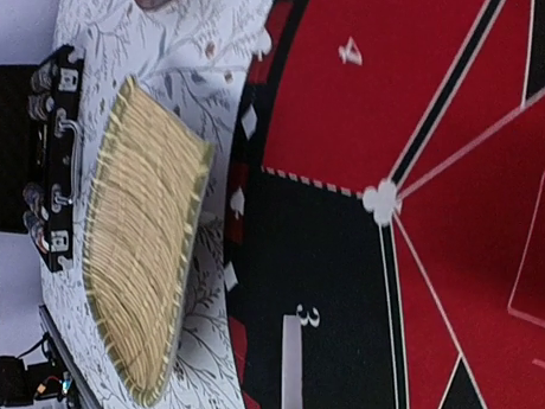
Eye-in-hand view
Point [120, 95] sits 26.2 cm from the camera.
Seen from the camera, point [111, 404] lies at a depth of 42.3 cm.
The camera sees point [268, 74] at a depth of 19.3 cm.
